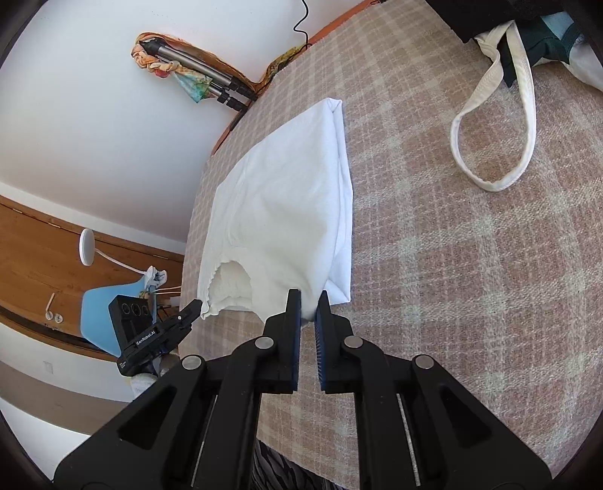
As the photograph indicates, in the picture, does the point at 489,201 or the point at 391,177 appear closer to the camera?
the point at 489,201

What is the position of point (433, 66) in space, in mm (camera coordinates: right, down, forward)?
(101, -133, 121)

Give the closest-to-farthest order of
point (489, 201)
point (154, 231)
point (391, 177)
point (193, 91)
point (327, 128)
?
1. point (489, 201)
2. point (391, 177)
3. point (327, 128)
4. point (193, 91)
5. point (154, 231)

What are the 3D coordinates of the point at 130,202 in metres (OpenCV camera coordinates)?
(-0.954, -0.195, 1.014)

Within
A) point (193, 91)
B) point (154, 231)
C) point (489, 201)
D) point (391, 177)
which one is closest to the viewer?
point (489, 201)

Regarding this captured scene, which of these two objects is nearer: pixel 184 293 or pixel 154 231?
pixel 184 293

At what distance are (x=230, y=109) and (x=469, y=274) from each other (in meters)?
0.646

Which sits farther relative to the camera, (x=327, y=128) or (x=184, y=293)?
(x=184, y=293)

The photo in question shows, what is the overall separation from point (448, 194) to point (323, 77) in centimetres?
22.6

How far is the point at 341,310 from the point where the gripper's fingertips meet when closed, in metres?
0.028

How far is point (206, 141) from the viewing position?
0.658 metres

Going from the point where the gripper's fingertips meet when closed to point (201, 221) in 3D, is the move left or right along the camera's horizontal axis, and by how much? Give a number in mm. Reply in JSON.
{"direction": "left", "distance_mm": 214}

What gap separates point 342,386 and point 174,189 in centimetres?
109.2

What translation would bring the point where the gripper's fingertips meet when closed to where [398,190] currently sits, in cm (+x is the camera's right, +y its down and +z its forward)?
(5.8, -6.6, 0.4)

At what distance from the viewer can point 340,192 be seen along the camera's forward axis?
15.7cm

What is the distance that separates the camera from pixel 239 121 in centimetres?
48.0

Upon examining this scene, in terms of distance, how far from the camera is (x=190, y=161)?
2.459ft

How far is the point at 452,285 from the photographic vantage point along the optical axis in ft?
0.309

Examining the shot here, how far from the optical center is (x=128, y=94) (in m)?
0.417

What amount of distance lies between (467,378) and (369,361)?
0.201 feet

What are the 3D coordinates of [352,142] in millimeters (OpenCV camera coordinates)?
(40, -78, 174)

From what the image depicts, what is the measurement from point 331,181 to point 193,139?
0.674 meters

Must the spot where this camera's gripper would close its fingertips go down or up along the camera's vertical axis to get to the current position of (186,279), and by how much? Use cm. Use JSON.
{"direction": "down", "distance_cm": 5.2}

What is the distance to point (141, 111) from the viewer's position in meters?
0.491

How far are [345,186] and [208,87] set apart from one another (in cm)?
46.1

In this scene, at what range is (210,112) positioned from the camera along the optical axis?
0.545m

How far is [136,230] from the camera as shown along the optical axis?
1.397 m
